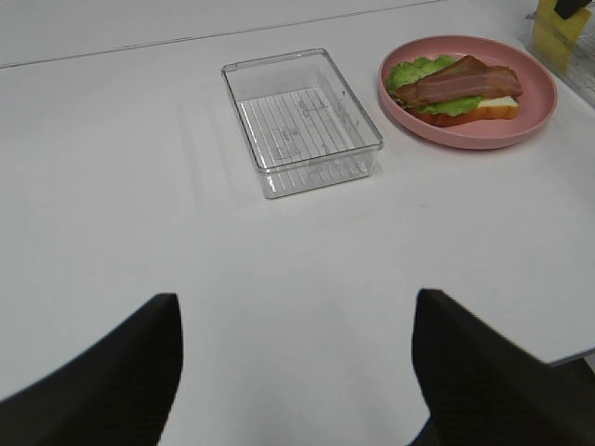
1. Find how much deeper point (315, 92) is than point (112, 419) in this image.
52.0 cm
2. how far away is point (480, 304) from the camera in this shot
39.8 cm
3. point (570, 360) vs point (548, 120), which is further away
point (548, 120)
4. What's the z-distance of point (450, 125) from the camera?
54.2 cm
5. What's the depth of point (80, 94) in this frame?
59.6 cm
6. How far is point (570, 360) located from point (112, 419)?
39.2 cm
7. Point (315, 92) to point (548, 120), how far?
27.2 cm
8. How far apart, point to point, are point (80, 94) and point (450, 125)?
46.5 cm
